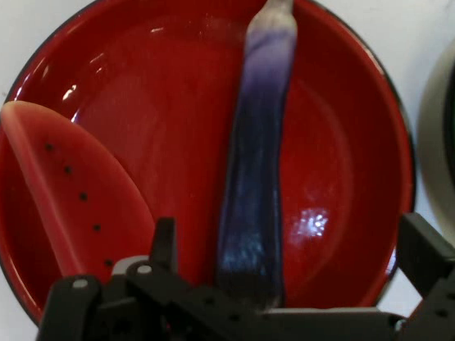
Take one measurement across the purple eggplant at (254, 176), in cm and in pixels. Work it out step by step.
Physical size ≈ 16.6 cm
Edge pixels: (249, 300), (263, 6)
Size in pixels = √((263 - 249)² + (300 - 6)²) = 294 px
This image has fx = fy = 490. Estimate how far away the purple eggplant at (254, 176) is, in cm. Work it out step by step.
Distance = focal length · physical size / size in pixels = 490 · 16.6 / 294 = 27.7 cm
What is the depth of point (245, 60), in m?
0.29
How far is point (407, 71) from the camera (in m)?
0.31
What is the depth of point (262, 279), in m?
0.26
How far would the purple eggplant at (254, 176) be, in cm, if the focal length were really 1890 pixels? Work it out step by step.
Distance = focal length · physical size / size in pixels = 1890 · 16.6 / 294 = 106.7 cm
